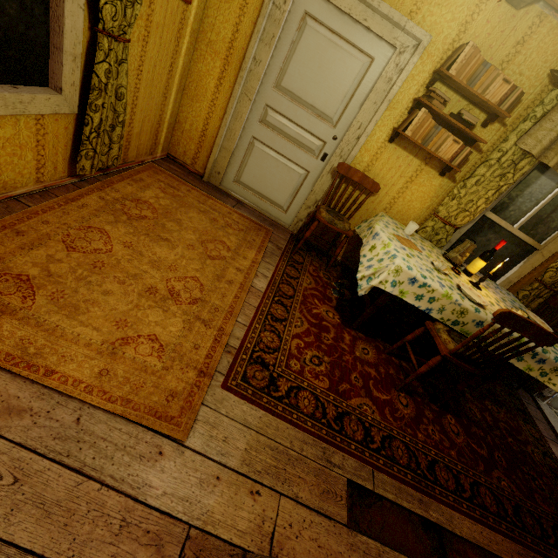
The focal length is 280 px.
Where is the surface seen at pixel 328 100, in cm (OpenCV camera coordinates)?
(53, -193, 302)

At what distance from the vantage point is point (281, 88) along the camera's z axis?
3.06m

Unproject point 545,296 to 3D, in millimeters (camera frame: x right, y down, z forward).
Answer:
(3271, 209, 3426)

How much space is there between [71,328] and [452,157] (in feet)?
11.4

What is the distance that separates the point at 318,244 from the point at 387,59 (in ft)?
6.83

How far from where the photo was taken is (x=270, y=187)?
11.9 ft

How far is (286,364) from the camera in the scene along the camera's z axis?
6.77 feet

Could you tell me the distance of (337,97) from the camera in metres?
2.99

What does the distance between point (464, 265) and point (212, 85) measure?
141 inches

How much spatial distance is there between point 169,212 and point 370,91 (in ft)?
7.90

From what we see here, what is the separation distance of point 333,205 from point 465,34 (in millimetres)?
1906

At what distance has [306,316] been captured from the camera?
260 centimetres

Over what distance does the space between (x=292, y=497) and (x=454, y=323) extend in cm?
190

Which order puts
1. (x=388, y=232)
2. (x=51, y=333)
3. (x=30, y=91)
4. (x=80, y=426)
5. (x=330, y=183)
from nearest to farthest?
1. (x=80, y=426)
2. (x=51, y=333)
3. (x=30, y=91)
4. (x=388, y=232)
5. (x=330, y=183)

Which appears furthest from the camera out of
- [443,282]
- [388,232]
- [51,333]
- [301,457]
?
[388,232]

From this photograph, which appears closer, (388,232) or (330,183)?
(388,232)

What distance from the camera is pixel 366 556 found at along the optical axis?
1419 mm

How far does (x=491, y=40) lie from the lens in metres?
2.50

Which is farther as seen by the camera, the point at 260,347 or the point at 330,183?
the point at 330,183

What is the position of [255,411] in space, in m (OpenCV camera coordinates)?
(-0.15, 0.80, 1.70)

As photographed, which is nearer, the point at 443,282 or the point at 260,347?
the point at 260,347

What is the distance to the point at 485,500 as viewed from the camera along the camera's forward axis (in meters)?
2.03

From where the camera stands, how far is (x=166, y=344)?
1.72 meters
